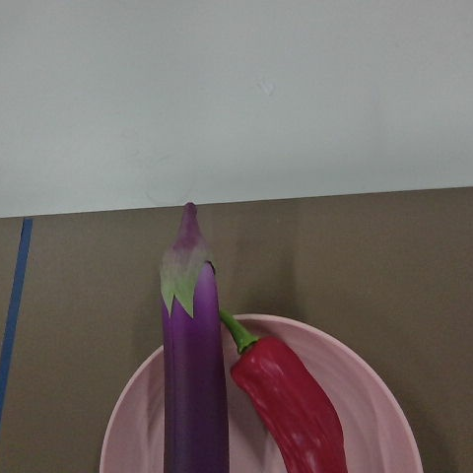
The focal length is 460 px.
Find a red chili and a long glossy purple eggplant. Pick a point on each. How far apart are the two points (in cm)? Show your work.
Red chili: at (296, 411), depth: about 26.5 cm
Long glossy purple eggplant: at (195, 398), depth: about 27.1 cm
Gap in the image plane: about 5.9 cm
Depth gap = 27.1 - 26.5 = 0.6 cm
Total distance = sqrt(gap in the image plane^2 + depth gap^2) = sqrt(5.9^2 + 0.6^2) = 5.9 cm
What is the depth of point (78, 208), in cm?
51.8
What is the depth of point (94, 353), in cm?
35.5
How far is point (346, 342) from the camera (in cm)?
30.9
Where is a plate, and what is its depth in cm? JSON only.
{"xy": [377, 433], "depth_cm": 27.8}
